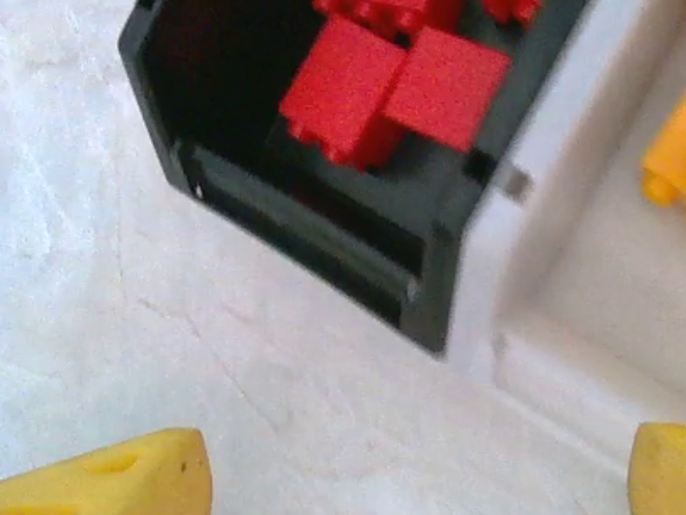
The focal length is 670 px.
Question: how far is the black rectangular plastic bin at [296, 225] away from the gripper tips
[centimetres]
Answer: The black rectangular plastic bin at [296, 225] is 12.7 centimetres away.

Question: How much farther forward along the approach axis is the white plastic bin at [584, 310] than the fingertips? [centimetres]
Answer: It's 11.2 centimetres.

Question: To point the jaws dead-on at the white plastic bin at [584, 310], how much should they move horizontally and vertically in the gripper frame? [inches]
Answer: To center the white plastic bin at [584, 310] on the tool axis, the gripper moves 2.2 inches to the right and 2.0 inches down.

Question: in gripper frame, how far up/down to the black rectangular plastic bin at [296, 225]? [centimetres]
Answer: The up/down move of the end effector in its own frame that lines it up with the black rectangular plastic bin at [296, 225] is 2.5 centimetres down.

